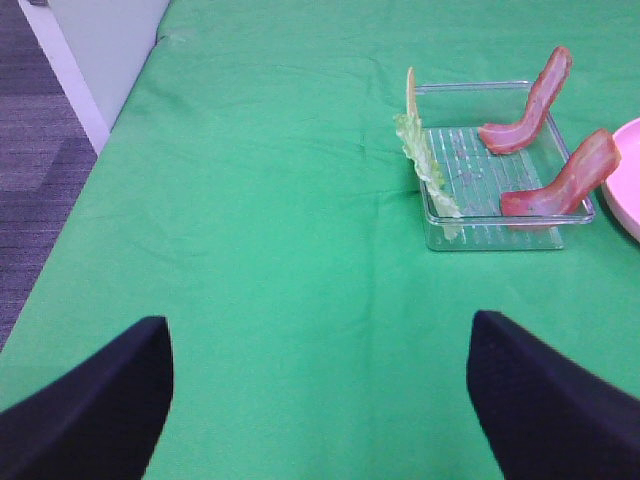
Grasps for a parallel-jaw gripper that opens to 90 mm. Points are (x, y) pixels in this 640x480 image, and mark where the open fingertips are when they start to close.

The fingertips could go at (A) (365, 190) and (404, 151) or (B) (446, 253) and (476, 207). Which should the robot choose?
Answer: B

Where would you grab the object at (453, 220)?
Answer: [[420, 225], [458, 166]]

